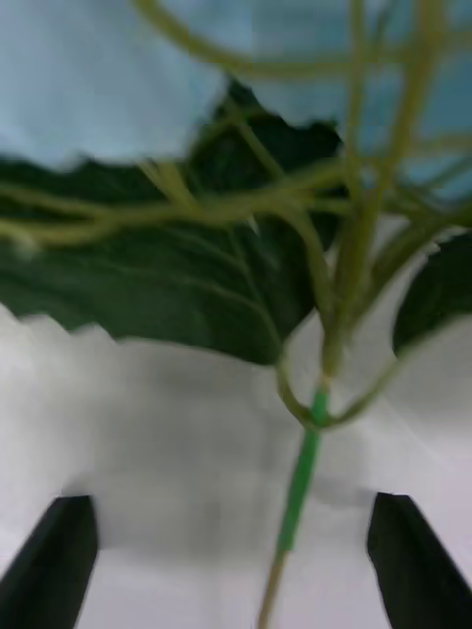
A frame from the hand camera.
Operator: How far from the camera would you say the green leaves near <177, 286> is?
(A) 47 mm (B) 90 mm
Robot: (B)
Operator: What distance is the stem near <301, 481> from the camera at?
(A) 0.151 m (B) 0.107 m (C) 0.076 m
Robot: (B)
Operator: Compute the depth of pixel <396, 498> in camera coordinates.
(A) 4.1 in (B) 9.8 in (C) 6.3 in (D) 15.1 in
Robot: (A)
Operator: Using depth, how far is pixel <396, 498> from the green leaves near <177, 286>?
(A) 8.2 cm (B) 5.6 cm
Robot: (A)
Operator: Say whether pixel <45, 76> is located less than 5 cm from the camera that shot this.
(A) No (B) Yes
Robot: (A)
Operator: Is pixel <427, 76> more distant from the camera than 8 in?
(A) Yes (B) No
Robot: (B)
